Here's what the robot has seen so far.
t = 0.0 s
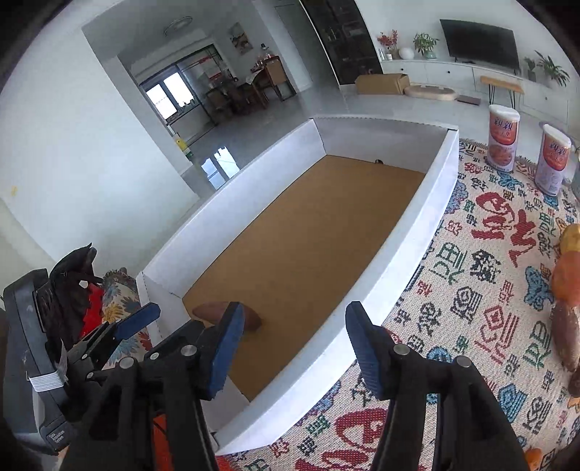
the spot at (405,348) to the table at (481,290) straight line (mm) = 208
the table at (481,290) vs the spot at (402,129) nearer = table at (481,290)
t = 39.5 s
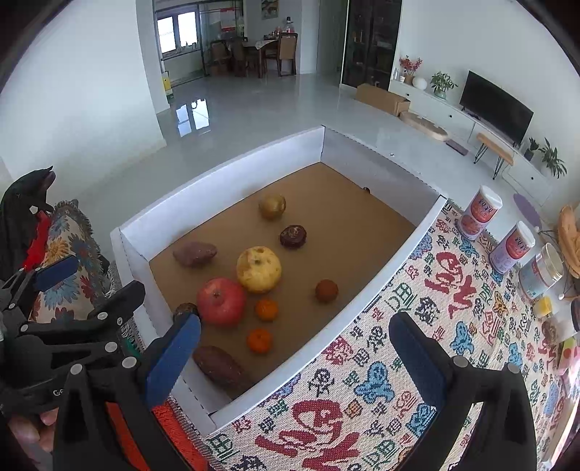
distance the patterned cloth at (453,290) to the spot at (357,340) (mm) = 212
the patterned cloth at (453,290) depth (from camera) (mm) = 325
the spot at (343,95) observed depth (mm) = 2390
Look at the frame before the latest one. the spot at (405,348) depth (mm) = 71
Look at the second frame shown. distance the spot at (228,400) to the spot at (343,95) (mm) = 3188
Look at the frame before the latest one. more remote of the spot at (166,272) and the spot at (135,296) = spot at (135,296)
